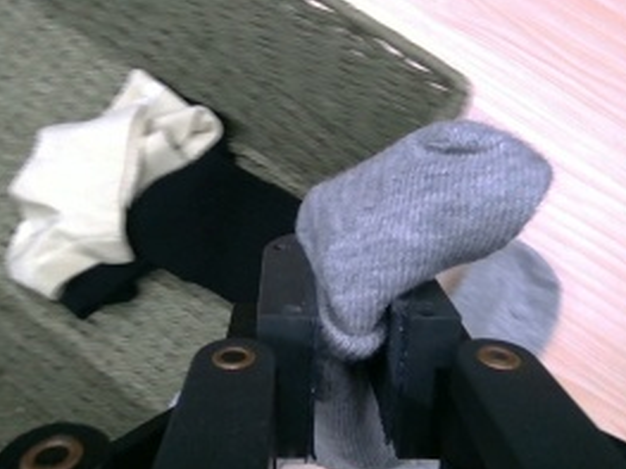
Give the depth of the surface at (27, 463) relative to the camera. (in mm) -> about 54 mm
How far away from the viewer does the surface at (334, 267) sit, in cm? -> about 8.5 cm
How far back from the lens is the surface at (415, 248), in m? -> about 0.080 m
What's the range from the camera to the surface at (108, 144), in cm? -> about 29.2 cm
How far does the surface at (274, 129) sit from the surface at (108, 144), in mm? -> about 103 mm
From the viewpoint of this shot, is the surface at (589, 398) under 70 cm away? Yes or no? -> yes
